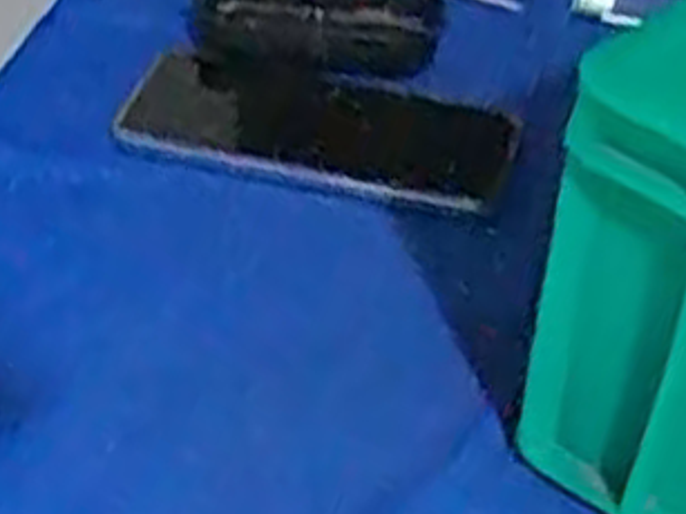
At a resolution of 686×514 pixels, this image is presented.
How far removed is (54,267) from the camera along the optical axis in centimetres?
58.1

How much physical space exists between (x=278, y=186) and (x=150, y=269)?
59 mm

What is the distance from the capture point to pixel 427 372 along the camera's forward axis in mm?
526

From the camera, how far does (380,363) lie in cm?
52.9

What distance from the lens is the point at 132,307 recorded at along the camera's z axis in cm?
56.4

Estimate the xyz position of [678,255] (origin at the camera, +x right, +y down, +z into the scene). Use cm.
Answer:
(9.0, 0.0, 41.1)

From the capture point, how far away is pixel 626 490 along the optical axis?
47.0cm

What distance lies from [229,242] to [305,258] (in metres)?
0.033

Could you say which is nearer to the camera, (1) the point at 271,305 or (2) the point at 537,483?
(2) the point at 537,483

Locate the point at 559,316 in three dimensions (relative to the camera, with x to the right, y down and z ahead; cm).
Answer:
(6.5, 1.8, 45.5)

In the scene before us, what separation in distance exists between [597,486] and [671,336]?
6.6cm

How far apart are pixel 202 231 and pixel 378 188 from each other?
2.81 inches

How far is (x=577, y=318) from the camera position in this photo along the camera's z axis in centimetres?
45.1

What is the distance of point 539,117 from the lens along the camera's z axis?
643mm

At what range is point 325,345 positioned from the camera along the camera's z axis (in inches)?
21.21

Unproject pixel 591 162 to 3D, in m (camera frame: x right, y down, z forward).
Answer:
(0.066, -0.025, 0.408)

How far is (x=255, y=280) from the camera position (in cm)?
56.7

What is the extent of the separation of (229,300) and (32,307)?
75mm

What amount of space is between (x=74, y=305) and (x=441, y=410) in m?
0.149

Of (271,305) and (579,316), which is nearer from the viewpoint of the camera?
(579,316)
